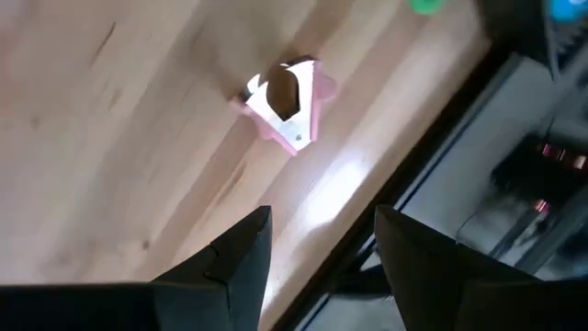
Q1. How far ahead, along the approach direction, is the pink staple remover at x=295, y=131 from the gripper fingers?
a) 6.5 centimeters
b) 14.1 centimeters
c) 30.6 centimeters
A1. a

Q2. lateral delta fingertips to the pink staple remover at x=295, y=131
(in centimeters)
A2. left: 1.2 centimeters

